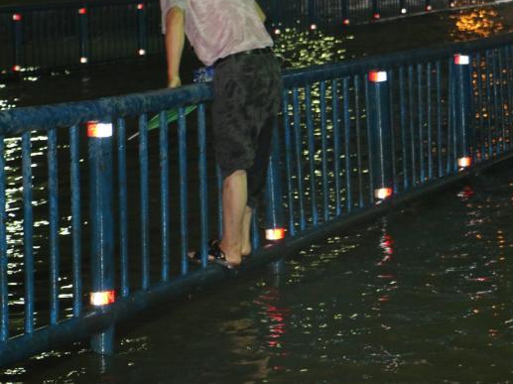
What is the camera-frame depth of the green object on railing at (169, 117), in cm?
660.5
